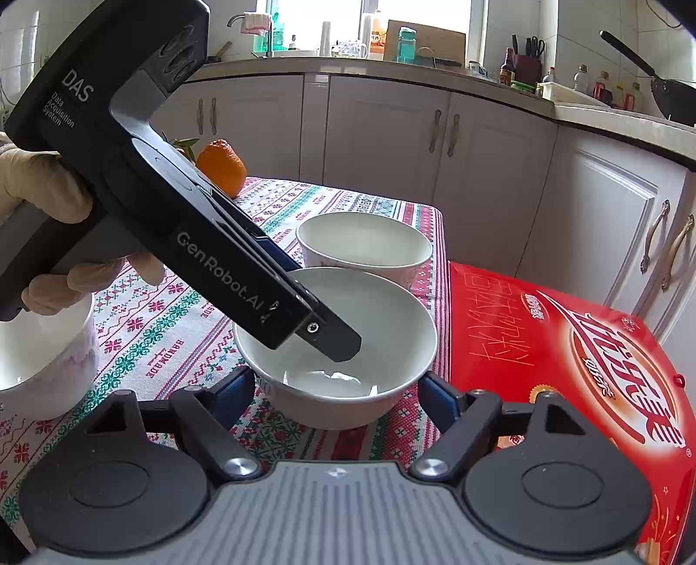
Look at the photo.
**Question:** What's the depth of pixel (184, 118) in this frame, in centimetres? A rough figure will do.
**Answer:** Depth: 101 centimetres.

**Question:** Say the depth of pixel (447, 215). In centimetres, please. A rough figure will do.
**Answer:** Somewhere near 104 centimetres.

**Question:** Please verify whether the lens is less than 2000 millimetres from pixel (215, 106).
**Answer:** Yes

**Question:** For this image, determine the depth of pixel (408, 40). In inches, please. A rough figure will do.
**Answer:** Depth: 36 inches.

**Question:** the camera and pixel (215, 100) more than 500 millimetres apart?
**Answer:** Yes

